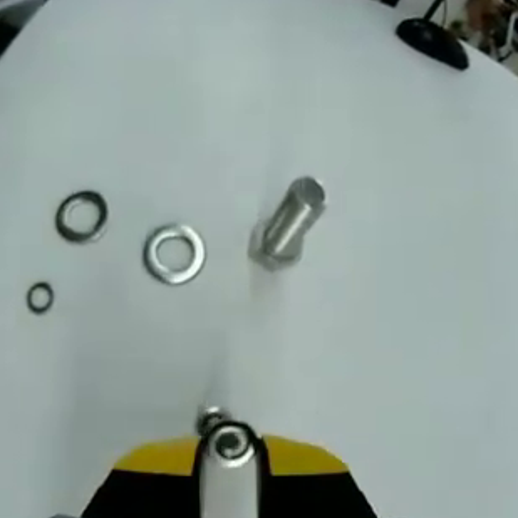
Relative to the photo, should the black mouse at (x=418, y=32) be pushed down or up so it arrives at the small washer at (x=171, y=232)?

down

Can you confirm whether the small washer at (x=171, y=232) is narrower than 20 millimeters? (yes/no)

no

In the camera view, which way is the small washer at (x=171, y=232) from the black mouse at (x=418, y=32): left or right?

left

